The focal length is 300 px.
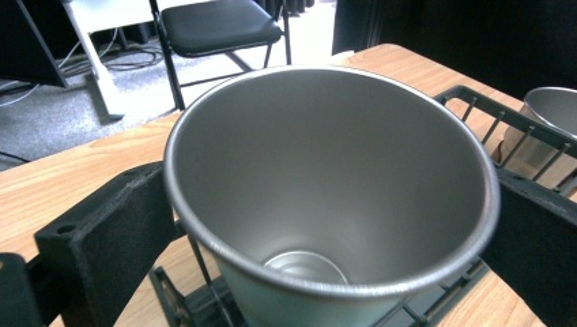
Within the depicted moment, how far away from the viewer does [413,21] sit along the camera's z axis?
136.9 centimetres

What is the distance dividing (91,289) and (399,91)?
0.103m

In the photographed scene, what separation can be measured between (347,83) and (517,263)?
0.075 meters

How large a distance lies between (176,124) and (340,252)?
0.315ft

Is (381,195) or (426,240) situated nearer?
(426,240)

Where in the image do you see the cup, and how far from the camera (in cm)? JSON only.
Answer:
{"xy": [327, 169], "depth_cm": 12.9}

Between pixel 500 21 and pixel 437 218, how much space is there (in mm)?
1313

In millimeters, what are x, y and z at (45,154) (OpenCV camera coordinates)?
(-974, -37, 1174)

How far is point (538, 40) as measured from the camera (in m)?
0.978

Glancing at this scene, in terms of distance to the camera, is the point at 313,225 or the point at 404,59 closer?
the point at 313,225

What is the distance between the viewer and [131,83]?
155.2cm

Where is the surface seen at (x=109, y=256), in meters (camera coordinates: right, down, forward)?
(-0.038, 0.020, 0.062)

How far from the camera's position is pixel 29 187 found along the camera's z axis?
27.1cm

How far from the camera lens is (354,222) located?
0.432 ft

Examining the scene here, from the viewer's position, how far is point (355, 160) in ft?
0.405

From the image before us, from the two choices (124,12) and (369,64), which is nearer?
(369,64)

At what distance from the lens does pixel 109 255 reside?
6.2 cm

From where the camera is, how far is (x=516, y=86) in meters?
1.076
